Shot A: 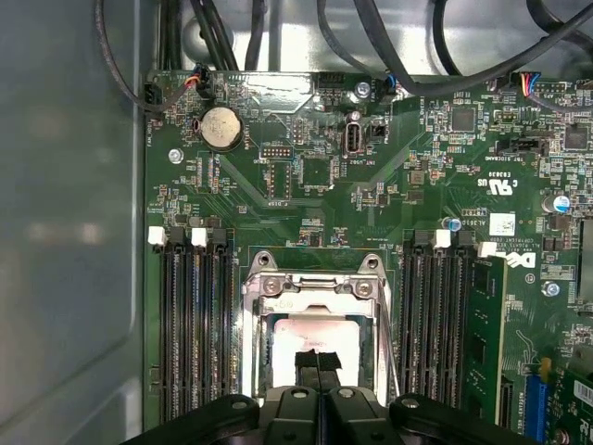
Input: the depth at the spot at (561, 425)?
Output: 17.0 centimetres
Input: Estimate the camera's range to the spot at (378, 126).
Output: 18.1 centimetres
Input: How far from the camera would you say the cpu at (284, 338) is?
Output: 18.4 centimetres
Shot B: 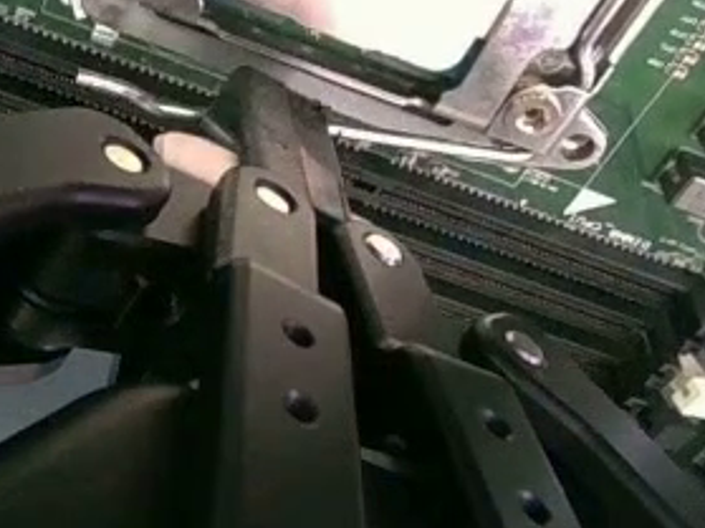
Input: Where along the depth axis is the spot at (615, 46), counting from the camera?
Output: 15.7 centimetres
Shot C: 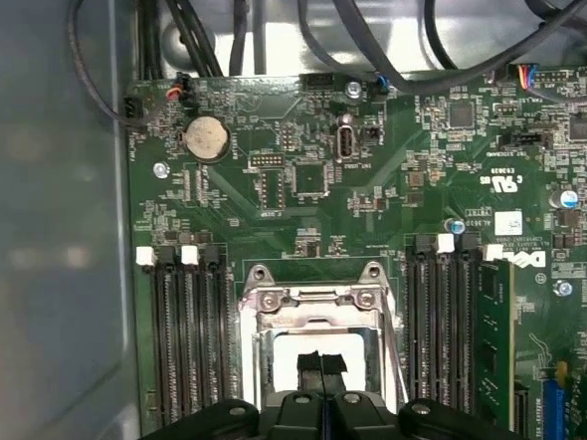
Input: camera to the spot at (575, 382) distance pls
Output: 17.5 centimetres
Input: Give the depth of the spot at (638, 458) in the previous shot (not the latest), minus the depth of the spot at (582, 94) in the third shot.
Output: -7.7 centimetres
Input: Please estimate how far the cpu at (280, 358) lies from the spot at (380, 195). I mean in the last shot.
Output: 9.3 centimetres
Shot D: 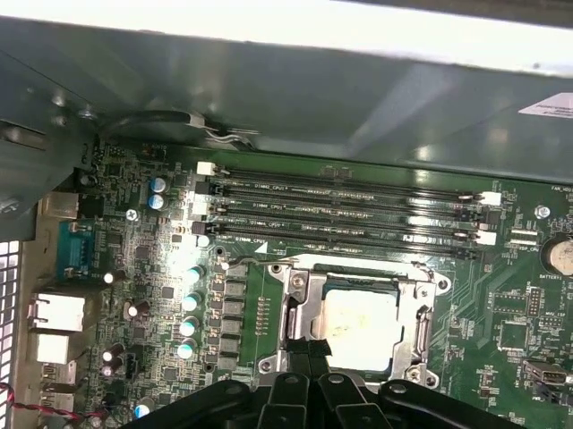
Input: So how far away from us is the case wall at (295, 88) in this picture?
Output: 10.3 centimetres
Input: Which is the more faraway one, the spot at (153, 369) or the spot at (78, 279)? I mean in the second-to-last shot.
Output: the spot at (153, 369)
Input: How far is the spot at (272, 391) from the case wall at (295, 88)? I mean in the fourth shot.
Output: 8.9 centimetres
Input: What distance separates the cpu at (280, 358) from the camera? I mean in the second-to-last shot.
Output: 18.9 centimetres
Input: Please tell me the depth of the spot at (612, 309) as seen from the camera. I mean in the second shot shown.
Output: 19.5 centimetres
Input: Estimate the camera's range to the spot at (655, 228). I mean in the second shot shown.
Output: 18.8 centimetres
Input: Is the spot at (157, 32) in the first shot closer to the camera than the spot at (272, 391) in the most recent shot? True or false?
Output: false
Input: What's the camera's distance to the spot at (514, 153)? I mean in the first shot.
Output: 18.8 centimetres
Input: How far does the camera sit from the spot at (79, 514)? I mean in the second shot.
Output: 7.2 centimetres
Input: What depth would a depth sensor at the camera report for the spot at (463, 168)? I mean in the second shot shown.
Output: 17.8 centimetres
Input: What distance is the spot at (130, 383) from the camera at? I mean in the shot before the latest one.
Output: 19.5 centimetres
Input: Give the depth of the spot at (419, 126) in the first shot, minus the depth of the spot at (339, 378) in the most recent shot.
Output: 7.4 centimetres
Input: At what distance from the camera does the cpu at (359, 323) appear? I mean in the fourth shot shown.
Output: 19.3 centimetres
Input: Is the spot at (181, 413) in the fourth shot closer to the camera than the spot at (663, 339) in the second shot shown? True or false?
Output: true
